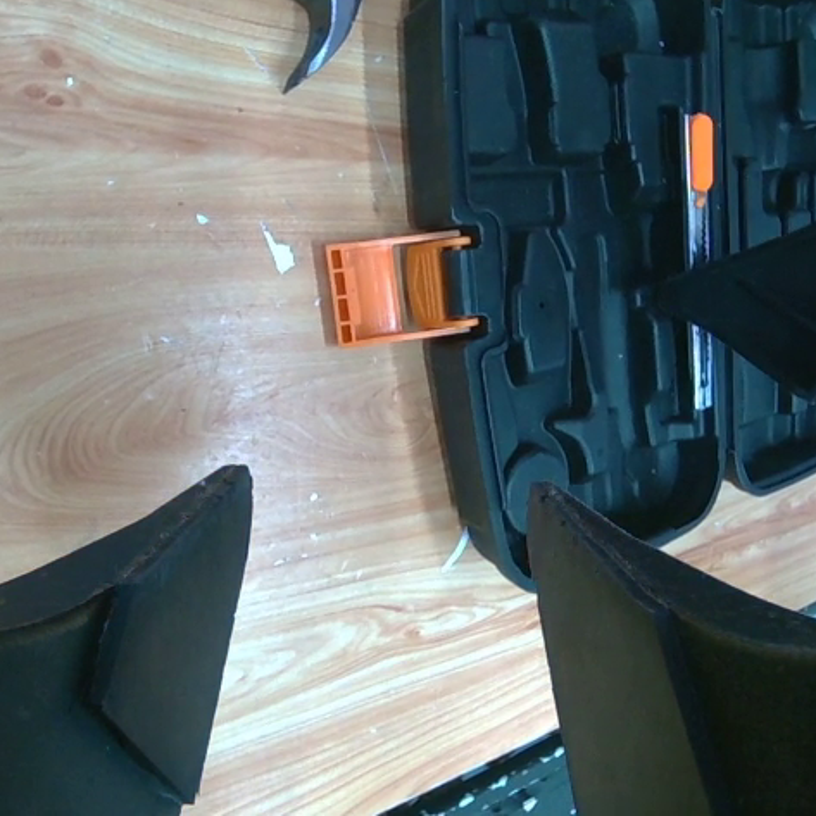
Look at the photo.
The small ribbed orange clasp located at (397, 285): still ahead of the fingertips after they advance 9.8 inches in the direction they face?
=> nope
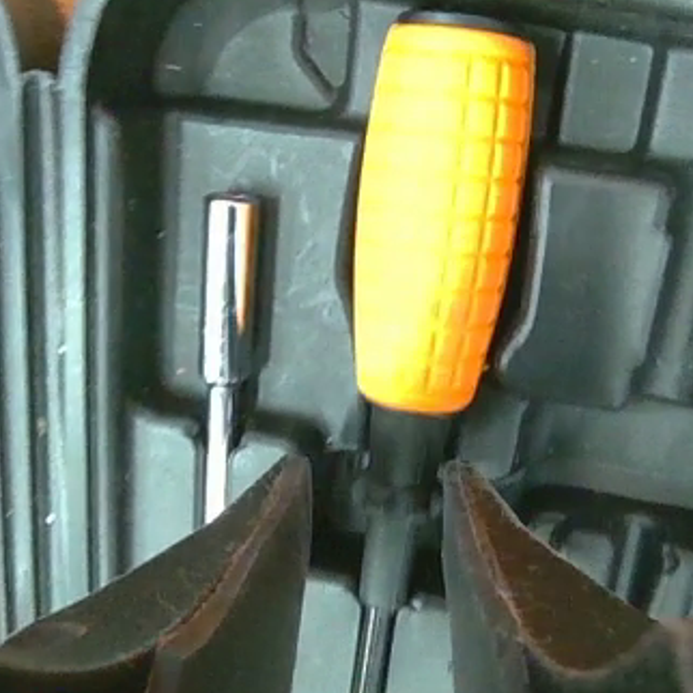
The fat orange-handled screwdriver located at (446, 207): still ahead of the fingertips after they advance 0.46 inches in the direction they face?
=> yep
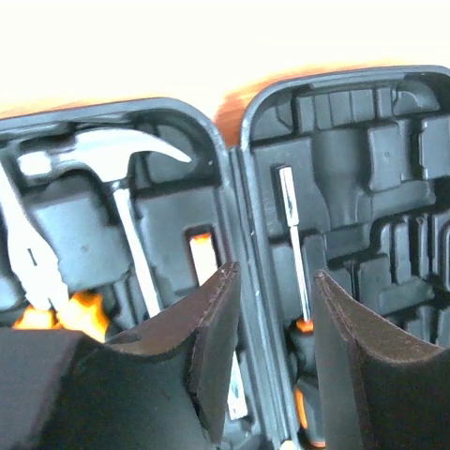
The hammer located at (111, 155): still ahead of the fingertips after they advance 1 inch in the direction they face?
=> yep
